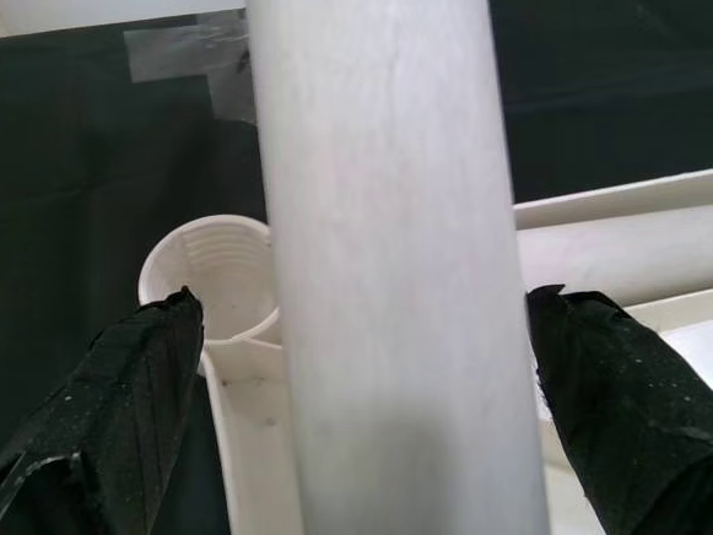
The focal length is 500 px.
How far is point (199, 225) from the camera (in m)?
0.253
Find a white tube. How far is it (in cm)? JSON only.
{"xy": [384, 150], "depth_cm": 5.7}
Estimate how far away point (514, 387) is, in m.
0.061
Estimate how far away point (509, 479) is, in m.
0.064
